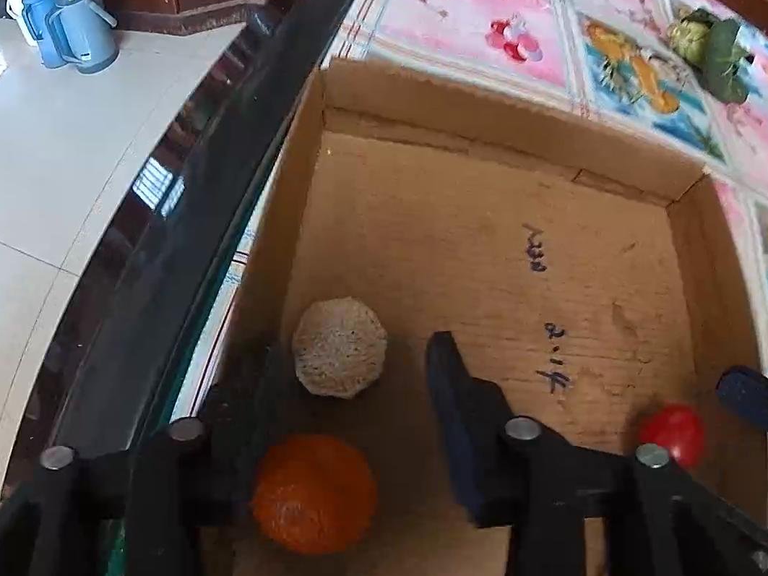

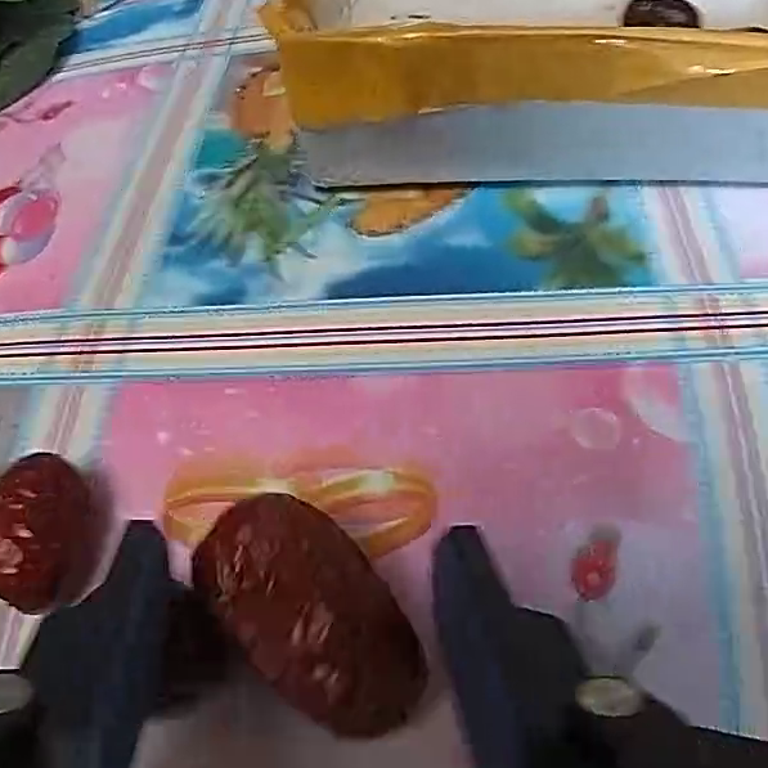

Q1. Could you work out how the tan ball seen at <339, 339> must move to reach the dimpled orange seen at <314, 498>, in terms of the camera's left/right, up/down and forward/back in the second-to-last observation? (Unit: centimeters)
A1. 0.6 cm to the left, then 3.7 cm down, then 3.0 cm back

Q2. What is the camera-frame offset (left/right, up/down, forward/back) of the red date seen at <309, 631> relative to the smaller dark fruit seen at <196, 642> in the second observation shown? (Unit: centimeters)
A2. 2.0 cm to the right, then 0.9 cm up, then 1.6 cm back

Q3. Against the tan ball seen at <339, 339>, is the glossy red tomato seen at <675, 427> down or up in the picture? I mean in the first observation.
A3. Down

